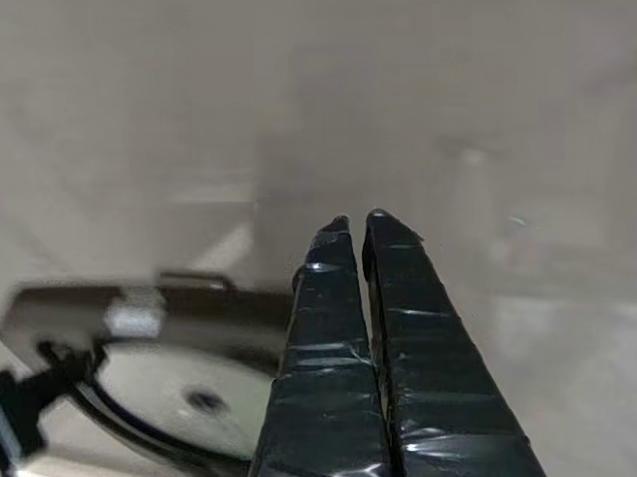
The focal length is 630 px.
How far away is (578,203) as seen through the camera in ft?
1.58

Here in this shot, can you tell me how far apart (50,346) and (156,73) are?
0.900ft

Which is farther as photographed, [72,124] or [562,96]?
[72,124]

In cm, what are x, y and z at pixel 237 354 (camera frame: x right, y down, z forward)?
(-5.2, 7.4, 39.3)

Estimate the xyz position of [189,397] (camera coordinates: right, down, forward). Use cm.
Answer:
(-10.2, 12.6, 48.2)

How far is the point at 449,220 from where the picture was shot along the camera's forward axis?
0.53 m

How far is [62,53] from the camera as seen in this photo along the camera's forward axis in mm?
620

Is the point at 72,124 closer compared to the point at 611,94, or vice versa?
the point at 611,94

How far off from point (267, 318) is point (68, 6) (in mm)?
404

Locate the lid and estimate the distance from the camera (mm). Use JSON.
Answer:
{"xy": [160, 398], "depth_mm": 503}

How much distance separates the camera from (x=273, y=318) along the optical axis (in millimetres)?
370

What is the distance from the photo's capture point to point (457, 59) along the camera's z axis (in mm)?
480

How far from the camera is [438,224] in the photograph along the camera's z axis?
53.4cm

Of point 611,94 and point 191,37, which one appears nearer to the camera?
point 611,94

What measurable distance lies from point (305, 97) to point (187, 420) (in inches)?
11.61

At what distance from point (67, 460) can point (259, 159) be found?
598 mm

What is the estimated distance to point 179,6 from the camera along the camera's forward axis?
55.2cm

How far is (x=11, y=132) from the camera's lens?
68.7 centimetres
